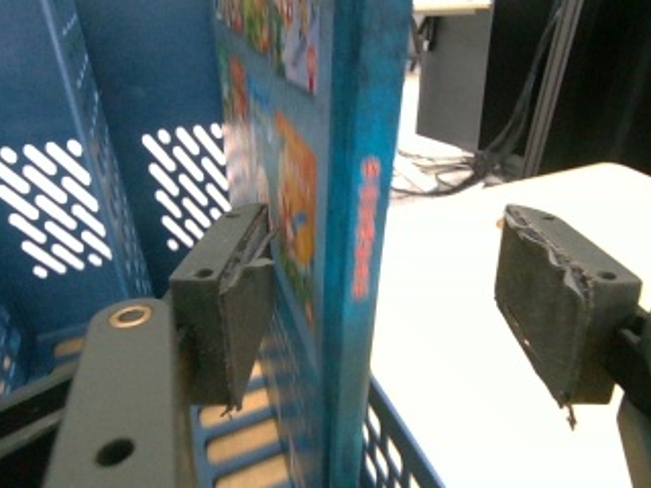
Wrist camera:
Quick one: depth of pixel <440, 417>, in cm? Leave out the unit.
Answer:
26.0
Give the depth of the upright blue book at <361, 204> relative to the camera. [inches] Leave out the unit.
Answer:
3.0
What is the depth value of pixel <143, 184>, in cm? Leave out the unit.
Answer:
28.6
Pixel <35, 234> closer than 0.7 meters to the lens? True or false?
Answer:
True.
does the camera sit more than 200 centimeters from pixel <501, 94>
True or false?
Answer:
False.
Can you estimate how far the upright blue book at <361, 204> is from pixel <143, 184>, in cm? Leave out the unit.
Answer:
24.3
